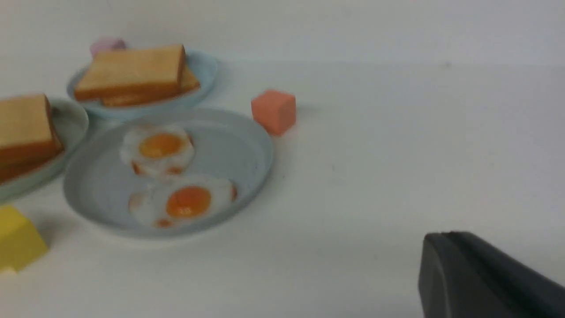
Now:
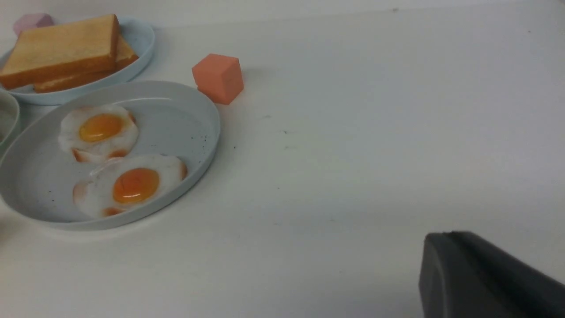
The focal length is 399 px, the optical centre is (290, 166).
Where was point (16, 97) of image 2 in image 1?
[86, 109]
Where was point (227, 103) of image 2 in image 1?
[279, 134]
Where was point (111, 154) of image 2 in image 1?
[168, 171]
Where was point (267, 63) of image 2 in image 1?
[320, 102]
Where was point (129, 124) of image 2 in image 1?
[187, 145]
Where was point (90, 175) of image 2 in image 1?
[147, 187]
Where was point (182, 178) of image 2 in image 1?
[233, 200]
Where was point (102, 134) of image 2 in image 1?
[161, 151]
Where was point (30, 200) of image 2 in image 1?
[89, 205]
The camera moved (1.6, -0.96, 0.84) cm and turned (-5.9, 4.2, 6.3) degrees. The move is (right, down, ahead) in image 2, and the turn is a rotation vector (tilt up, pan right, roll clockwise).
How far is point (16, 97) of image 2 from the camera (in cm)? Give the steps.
Match in image 1: (86, 109)
Lens distortion: small
Corrected for the turn = (86, 109) rotated by (5.9, -4.2, -6.3) degrees = (36, 89)
Disparity in x = 36 - 16 = 20 px
Pixels from centre = 36 - 290 = -254 px
Depth = (focal length * move right - pixels from centre * move ahead) / disparity = (399 * 1.6 - (-254) * 0.84) / 20 = (638.4 - (-213.36)) / 20 = 851.76 / 20 = 42.6 cm
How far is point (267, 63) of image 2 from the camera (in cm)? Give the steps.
Match in image 1: (320, 102)
Lens distortion: small
Corrected for the turn = (320, 102) rotated by (5.9, -4.2, -6.3) degrees = (281, 58)
Disparity in x = 281 - 267 = 14 px
Pixels from centre = 281 - 290 = -9 px
Depth = (focal length * move right - pixels from centre * move ahead) / disparity = (399 * 1.6 - (-9) * 0.84) / 14 = (638.4 - (-7.56)) / 14 = 645.96 / 14 = 46.1 cm
